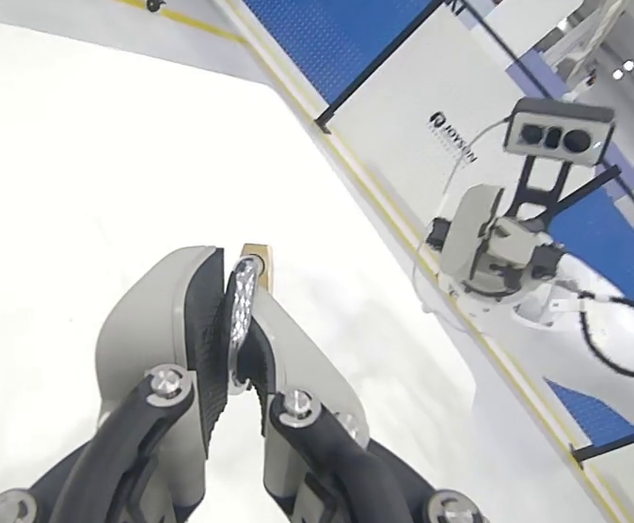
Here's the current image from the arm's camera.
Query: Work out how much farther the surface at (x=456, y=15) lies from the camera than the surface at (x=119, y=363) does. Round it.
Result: ~274 cm
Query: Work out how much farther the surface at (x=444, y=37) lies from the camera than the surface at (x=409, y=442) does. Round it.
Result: ~240 cm
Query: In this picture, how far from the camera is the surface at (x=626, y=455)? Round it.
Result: ~325 cm
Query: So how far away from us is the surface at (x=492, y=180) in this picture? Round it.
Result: ~300 cm
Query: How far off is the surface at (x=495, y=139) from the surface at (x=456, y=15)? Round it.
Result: ~76 cm
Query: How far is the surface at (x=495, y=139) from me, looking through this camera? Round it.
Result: ~295 cm
